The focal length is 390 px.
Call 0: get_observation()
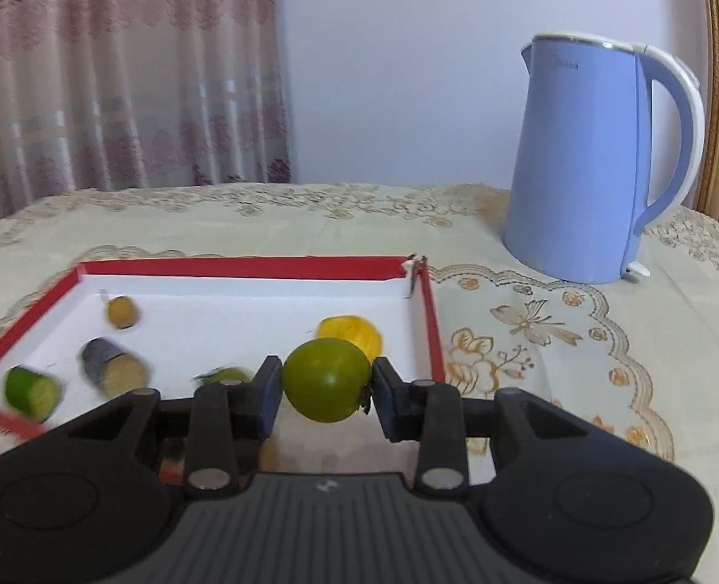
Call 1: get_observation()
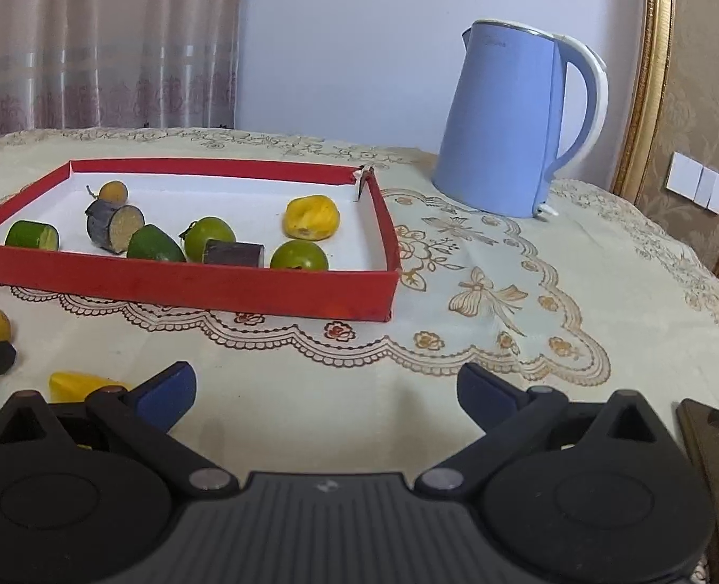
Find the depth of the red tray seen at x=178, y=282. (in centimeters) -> 20.3 centimetres
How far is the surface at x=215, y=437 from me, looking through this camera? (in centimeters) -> 15.2 centimetres
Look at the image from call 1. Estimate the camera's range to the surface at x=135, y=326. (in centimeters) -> 19.6 centimetres
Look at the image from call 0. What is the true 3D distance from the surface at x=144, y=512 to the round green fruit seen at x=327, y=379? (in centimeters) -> 8.6 centimetres
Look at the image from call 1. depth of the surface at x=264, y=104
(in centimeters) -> 124.1 centimetres
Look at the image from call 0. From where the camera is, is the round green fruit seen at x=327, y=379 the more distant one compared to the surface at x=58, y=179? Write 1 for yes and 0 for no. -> 0
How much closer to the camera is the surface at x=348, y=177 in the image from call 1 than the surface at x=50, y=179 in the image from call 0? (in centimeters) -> 36.1 centimetres
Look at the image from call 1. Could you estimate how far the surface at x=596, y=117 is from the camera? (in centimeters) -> 35.1 centimetres
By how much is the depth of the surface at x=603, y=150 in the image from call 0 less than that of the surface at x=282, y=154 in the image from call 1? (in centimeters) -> 23.1 centimetres
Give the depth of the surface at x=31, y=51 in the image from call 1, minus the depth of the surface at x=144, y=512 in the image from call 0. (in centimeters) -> 52.5 centimetres
